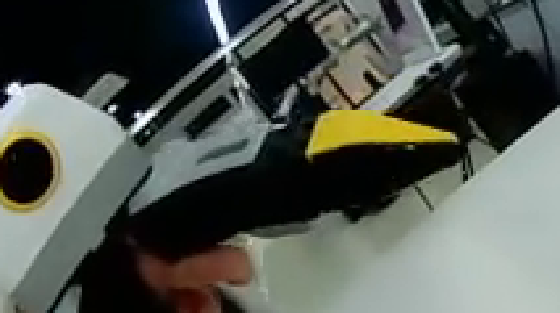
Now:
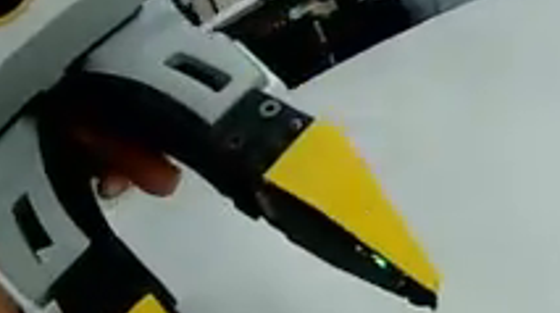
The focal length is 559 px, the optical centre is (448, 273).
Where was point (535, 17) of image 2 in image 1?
out of view
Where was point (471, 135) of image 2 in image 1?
out of view
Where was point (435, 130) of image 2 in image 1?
out of view
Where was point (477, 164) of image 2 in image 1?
out of view
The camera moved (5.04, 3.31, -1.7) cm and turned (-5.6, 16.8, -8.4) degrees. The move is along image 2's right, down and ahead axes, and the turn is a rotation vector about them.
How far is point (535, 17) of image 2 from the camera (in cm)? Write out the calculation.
Match in image 1: out of view, so can't triangulate
Depth ≈ 50.4 cm
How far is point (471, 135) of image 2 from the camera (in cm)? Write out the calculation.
Match in image 1: out of view, so can't triangulate
Depth ≈ 32.8 cm
